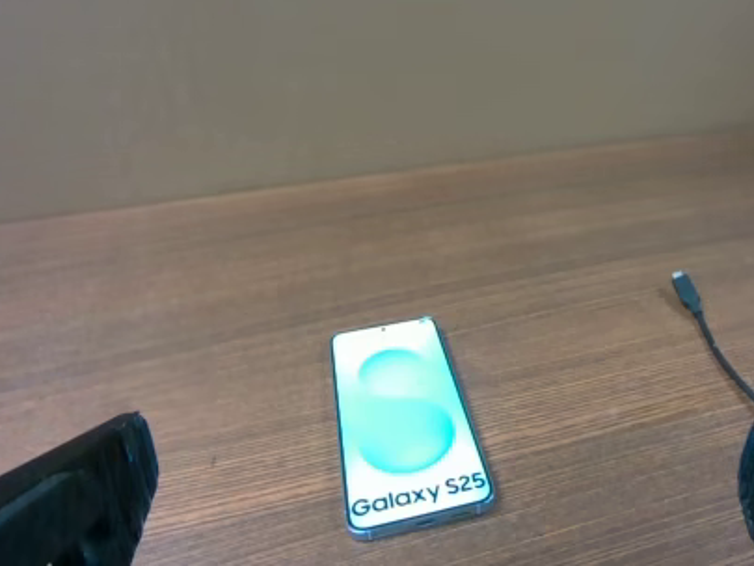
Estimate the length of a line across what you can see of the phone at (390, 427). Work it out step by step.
Actual size ~ 6.9 cm
Edges: (339, 439), (467, 411)
Size in pixels = sqrt((467 - 339)**2 + (439 - 411)**2) = 131 px
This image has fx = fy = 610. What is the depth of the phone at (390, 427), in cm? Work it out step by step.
Depth = focal length * actual size / size in pixels = 610 * 6.9 / 131 = 32.1 cm
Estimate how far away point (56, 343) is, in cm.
40.0
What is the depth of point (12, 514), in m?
0.06
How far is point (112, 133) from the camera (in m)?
0.55
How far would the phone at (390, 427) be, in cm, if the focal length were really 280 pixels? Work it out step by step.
Depth = focal length * actual size / size in pixels = 280 * 6.9 / 131 = 14.7 cm
